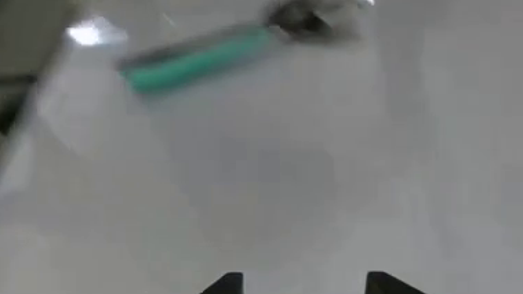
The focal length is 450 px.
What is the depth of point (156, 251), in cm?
24.7
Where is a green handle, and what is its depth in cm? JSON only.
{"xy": [152, 77], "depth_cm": 33.4}
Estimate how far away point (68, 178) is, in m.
0.30
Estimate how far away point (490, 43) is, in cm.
30.9
